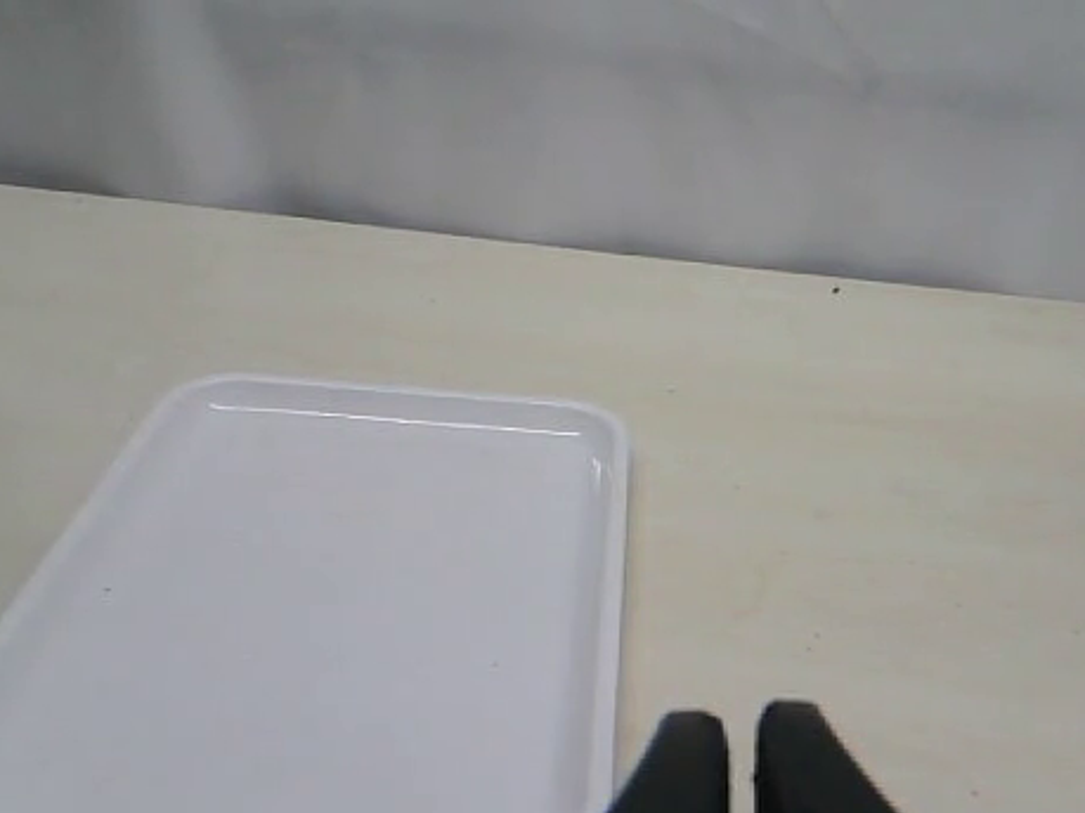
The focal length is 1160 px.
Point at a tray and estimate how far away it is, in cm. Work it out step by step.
Pixel: (310, 651)
Endpoints: (3, 617), (616, 648)
Apparent span = √((616 - 3)² + (648 - 617)²) = 614 px
True span ≈ 20.2 cm
Depth = focal length · true span / apparent span = 1160 · 20.2 / 614 = 38.2 cm
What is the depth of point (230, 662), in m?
0.394
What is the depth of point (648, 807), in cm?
9.2
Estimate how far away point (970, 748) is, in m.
0.400
